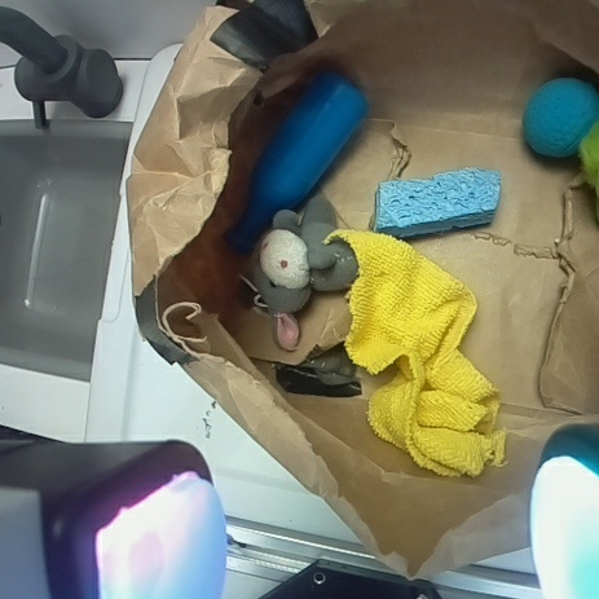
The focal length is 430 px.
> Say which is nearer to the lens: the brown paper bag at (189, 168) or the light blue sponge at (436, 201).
brown paper bag
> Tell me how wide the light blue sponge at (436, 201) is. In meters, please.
0.030
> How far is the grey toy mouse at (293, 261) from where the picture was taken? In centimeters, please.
20.6
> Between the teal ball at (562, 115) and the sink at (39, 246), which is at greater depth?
sink
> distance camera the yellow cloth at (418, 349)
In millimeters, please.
217
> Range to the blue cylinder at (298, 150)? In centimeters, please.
22.6
